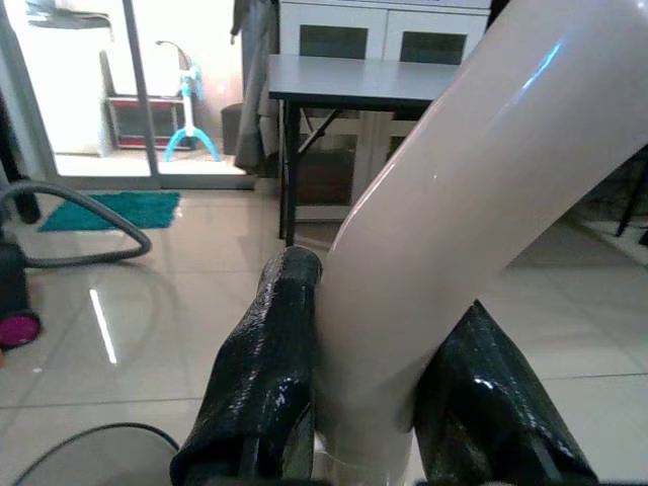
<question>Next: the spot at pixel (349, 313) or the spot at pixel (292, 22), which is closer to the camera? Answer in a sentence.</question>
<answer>The spot at pixel (349, 313) is closer to the camera.</answer>
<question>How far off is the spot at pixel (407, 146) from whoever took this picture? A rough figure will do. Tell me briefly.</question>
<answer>6 cm or so.</answer>
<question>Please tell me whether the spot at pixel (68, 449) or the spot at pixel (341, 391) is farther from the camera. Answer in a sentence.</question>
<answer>I think the spot at pixel (68, 449).</answer>
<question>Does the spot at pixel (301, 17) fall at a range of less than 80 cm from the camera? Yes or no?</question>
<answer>No.</answer>
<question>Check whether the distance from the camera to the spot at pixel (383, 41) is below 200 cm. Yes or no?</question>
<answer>Yes.</answer>
